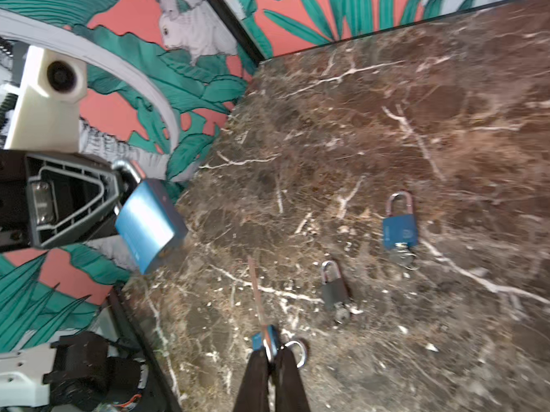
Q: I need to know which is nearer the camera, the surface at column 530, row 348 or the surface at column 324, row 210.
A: The surface at column 530, row 348
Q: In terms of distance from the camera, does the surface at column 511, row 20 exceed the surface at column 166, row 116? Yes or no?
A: No
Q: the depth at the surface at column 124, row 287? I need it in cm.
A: 69.7 centimeters
